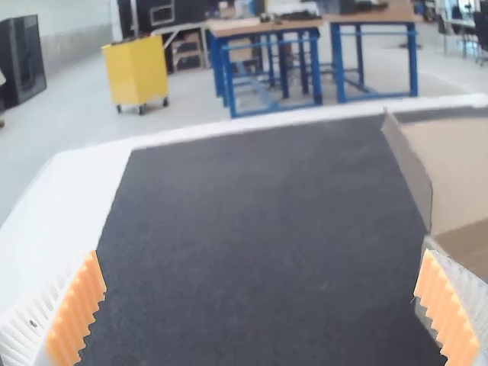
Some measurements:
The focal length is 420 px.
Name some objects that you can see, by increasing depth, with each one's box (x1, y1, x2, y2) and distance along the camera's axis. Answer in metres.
cardboard box: [383, 113, 488, 281]; 0.396 m
yellow tool cabinet: [102, 35, 169, 115]; 4.255 m
blue workbench: [330, 21, 419, 103]; 4.546 m
black cabinet: [0, 15, 47, 108]; 5.579 m
office chair: [451, 5, 463, 34]; 6.588 m
cardboard box: [173, 51, 204, 72]; 6.630 m
office chair: [435, 14, 463, 56]; 6.967 m

